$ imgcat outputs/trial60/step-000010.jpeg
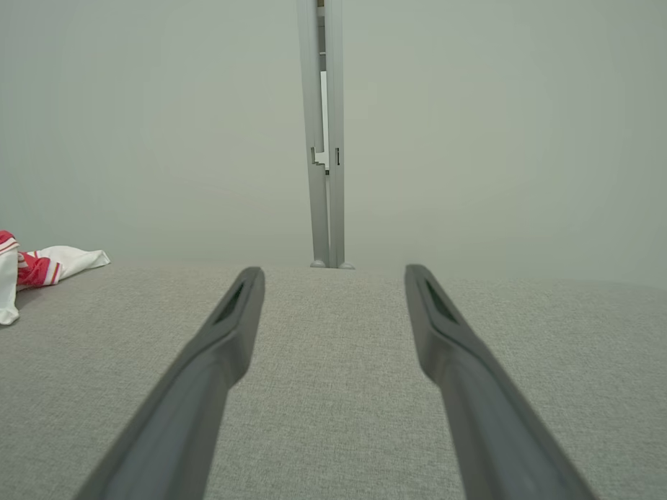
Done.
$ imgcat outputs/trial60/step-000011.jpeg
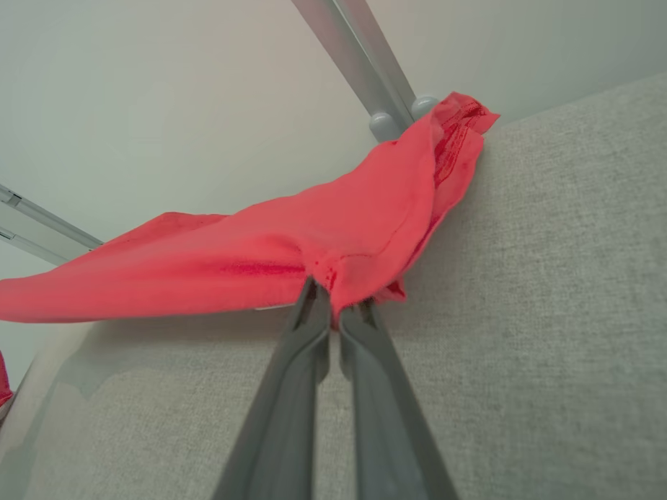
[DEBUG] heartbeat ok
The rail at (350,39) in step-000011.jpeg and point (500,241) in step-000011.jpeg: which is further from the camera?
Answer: the rail at (350,39) in step-000011.jpeg
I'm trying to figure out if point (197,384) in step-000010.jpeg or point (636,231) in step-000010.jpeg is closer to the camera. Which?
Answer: point (197,384) in step-000010.jpeg
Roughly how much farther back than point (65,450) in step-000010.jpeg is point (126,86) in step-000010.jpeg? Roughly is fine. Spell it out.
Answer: five hundred twenty-two millimetres
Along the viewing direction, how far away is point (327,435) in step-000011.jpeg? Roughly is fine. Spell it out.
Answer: one hundred sixty-eight millimetres
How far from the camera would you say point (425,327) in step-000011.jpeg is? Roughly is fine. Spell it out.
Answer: one hundred seventy-six millimetres
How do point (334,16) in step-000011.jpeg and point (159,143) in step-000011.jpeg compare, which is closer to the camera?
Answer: point (334,16) in step-000011.jpeg
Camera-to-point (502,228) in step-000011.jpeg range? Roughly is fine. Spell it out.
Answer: one hundred eighty-seven millimetres
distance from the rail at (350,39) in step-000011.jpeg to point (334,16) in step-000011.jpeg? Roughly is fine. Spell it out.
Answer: thirty-four millimetres
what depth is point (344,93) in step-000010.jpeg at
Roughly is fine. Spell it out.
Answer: seven hundred three millimetres
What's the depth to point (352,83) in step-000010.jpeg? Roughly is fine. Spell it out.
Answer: six hundred ninety-three millimetres
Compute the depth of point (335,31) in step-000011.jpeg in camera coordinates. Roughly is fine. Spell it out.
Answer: four hundred fifty-four millimetres
